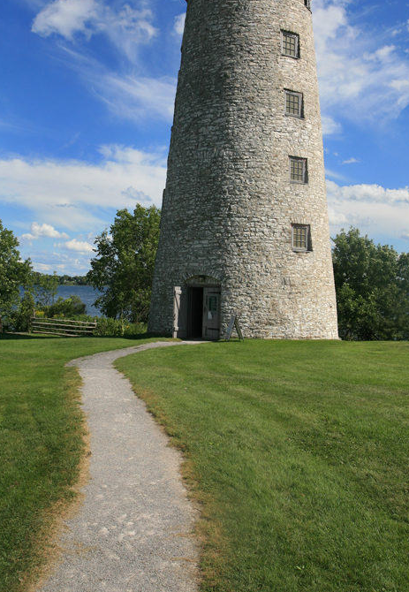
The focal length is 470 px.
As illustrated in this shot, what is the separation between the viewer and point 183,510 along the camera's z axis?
18.8 feet

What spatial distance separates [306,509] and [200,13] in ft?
79.6

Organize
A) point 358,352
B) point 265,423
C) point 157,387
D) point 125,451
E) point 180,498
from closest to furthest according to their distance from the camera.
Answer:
point 180,498, point 125,451, point 265,423, point 157,387, point 358,352

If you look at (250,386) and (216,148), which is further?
(216,148)

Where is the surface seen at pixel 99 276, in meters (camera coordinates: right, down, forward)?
(-10.16, -2.02, 45.15)

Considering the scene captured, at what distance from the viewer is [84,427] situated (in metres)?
8.39

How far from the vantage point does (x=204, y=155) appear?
22.4 meters

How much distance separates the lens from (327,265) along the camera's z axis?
23.9 m

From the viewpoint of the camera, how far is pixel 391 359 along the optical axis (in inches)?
658

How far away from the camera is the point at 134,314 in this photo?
46.9 metres

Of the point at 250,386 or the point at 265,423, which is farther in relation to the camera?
the point at 250,386

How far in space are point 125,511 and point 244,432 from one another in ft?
9.99

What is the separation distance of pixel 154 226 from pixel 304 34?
24.3 m

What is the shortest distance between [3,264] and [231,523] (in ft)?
103

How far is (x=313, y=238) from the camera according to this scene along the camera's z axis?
2318 cm

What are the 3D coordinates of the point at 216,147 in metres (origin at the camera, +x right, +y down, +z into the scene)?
(0.61, -7.25, 22.13)

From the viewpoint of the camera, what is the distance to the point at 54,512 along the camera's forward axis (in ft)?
18.3

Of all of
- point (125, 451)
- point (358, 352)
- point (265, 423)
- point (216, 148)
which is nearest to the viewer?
point (125, 451)

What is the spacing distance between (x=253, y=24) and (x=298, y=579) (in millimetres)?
23762

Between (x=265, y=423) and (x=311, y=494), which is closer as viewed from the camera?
(x=311, y=494)

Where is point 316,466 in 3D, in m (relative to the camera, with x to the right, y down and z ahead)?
(1.61, 2.41, 7.06)

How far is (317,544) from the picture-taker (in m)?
5.17

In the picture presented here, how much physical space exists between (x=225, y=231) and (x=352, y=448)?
15390 mm
